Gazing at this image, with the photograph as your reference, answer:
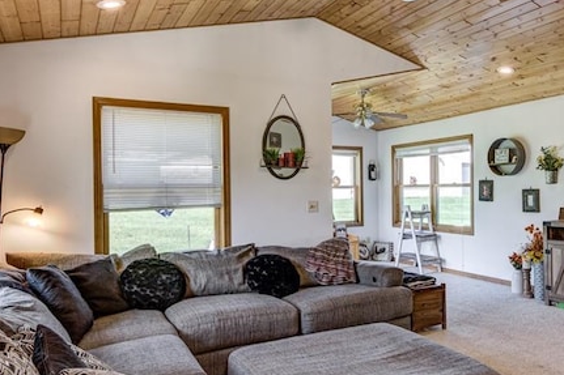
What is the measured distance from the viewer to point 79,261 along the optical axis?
3602 millimetres

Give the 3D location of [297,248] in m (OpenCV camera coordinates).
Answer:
(0.16, 0.58, 4.29)

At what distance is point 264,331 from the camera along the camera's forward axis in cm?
328

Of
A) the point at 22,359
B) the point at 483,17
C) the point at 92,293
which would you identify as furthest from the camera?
the point at 483,17

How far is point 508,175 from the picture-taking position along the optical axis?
5.89 metres

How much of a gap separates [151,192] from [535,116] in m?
4.64

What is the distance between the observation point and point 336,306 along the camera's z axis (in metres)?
3.51

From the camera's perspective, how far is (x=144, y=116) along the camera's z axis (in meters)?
4.14

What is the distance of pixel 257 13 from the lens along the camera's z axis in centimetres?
420

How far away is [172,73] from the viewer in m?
4.22

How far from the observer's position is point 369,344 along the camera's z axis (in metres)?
2.57

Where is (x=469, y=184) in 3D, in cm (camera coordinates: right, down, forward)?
(282, -4, 662)

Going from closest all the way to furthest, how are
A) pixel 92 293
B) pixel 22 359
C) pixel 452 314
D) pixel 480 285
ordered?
1. pixel 22 359
2. pixel 92 293
3. pixel 452 314
4. pixel 480 285

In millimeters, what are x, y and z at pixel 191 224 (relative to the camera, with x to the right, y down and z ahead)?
(-817, 340, 4344)

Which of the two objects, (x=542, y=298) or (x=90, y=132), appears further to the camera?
(x=542, y=298)

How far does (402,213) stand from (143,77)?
16.9 ft

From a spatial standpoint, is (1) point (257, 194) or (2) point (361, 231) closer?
(1) point (257, 194)

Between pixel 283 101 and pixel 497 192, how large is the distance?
11.3ft

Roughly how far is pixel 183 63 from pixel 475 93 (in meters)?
3.66

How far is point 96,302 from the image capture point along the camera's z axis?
3248 mm

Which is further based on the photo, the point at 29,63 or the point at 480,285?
the point at 480,285

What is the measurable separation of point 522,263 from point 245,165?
3613 mm

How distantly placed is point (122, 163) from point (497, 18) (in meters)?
3.49
